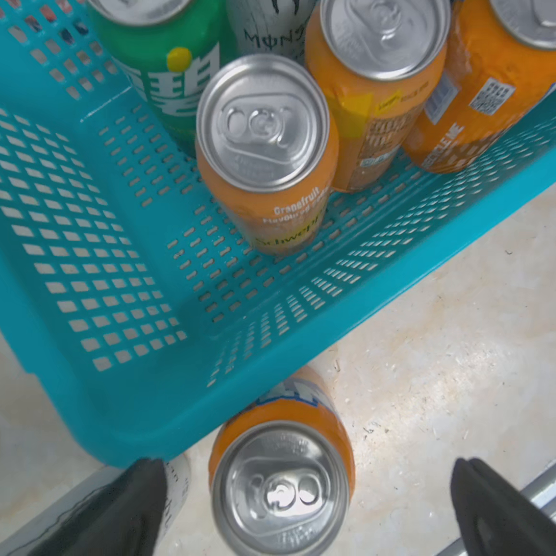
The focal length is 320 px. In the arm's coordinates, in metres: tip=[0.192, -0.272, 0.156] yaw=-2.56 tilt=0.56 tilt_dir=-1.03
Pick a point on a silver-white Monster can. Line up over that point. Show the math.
Silver-white Monster can: pixel (270, 6)
Spot straight below the gripper: (295, 427)
Gap right in the picture: about -0.013 m
Gap up in the picture: about 0.201 m
Picture right, in the arm's axes = (cos(yaw), sin(yaw)) = (cos(-2.56), sin(-2.56)) = (-0.836, -0.549)
Picture up, in the arm's axes = (-sin(yaw), cos(yaw)) = (0.549, -0.836)
Move = gap right * picture right + gap up * picture up = -0.013 * (-0.836, -0.549) + 0.201 * (0.549, -0.836) = (0.121, -0.161) m
Target = tip + move = (0.192, -0.272) + (0.121, -0.161) = (0.313, -0.433) m
Distance to move = sqrt(0.121^2 + (-0.161)^2) = 0.201 m
Lined up already (within 0.02 m)? 0.201 >= 0.02, so no
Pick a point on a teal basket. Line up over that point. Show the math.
Teal basket: pixel (154, 322)
Spot straight below the gripper: (295, 427)
Gap right in the picture: about -0.087 m
Gap up in the picture: about 0.037 m
Picture right, in the arm's axes = (cos(yaw), sin(yaw)) = (cos(-2.56), sin(-2.56)) = (-0.836, -0.549)
Picture up, in the arm's axes = (-sin(yaw), cos(yaw)) = (0.549, -0.836)
Move = gap right * picture right + gap up * picture up = -0.087 * (-0.836, -0.549) + 0.037 * (0.549, -0.836) = (0.093, 0.017) m
Target = tip + move = (0.192, -0.272) + (0.093, 0.017) = (0.285, -0.255) m
Distance to move = sqrt(0.093^2 + 0.017^2) = 0.095 m
Lined up already (within 0.02 m)? 0.095 >= 0.02, so no
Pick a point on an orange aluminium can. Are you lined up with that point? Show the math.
Orange aluminium can: pixel (266, 142)
Spot straight below the gripper: (295, 427)
Gap right in the picture: about -0.011 m
Gap up in the picture: about 0.105 m
Picture right, in the arm's axes = (cos(yaw), sin(yaw)) = (cos(-2.56), sin(-2.56)) = (-0.836, -0.549)
Picture up, in the arm's axes = (-sin(yaw), cos(yaw)) = (0.549, -0.836)
Move = gap right * picture right + gap up * picture up = -0.011 * (-0.836, -0.549) + 0.105 * (0.549, -0.836) = (0.067, -0.082) m
Target = tip + move = (0.192, -0.272) + (0.067, -0.082) = (0.259, -0.354) m
Distance to move = sqrt(0.067^2 + (-0.082)^2) = 0.106 m
Lined up (within 0.02 m)? 0.106 >= 0.02, so no
